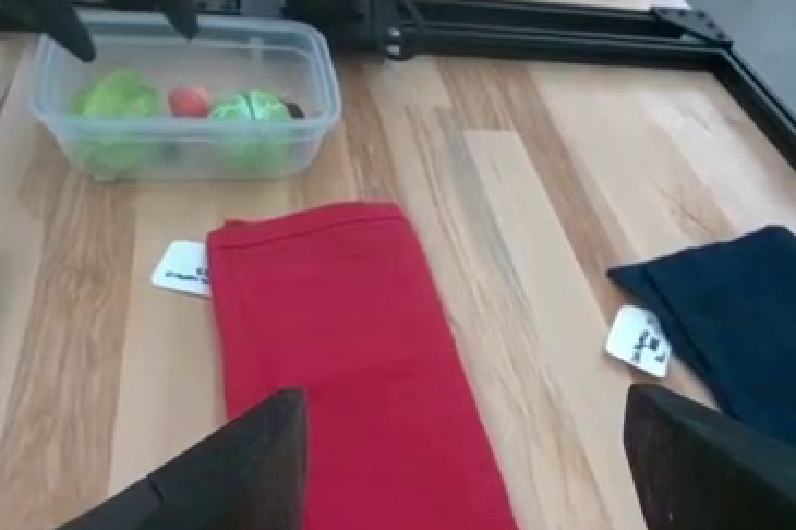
Input: The red fruit at (188, 99) would vanish from the frame earliest under a pan in which direction, right or left?
Output: Right
Input: Suppose the image is cut down the middle and the two halves trade places. Would the red fruit at (188, 99) then sit in the right-hand half?
Output: Yes
